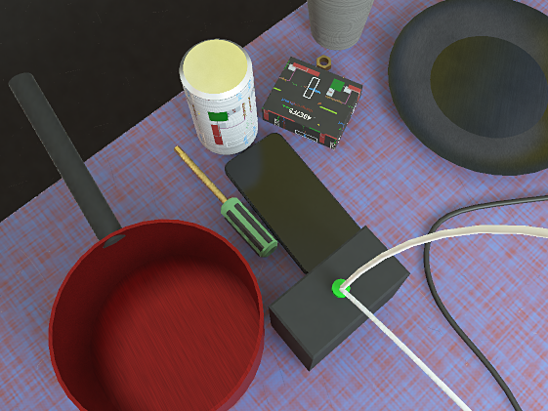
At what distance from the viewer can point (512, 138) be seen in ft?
2.10

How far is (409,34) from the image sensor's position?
2.222 ft

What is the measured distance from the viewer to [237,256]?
0.51 m

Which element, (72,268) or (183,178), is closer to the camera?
(72,268)

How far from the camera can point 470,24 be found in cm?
68.8

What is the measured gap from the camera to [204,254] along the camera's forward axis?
0.59 m

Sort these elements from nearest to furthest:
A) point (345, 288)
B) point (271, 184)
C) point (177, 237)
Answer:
point (345, 288), point (177, 237), point (271, 184)

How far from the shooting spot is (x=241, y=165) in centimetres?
63.0

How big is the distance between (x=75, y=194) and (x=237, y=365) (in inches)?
8.35

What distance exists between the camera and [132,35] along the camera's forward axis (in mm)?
1090

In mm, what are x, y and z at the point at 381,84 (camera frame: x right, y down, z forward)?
(122, -138, 671)

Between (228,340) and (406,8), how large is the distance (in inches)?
17.29

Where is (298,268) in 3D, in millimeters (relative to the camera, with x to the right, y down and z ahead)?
(24, 63, 598)

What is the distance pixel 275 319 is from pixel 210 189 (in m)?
0.17

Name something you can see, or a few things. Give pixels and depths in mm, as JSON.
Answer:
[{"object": "plate", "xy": [492, 85], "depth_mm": 663}, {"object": "screwdriver", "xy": [237, 215], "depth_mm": 595}]

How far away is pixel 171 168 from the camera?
25.19 inches

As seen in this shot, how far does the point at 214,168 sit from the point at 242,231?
8.6cm
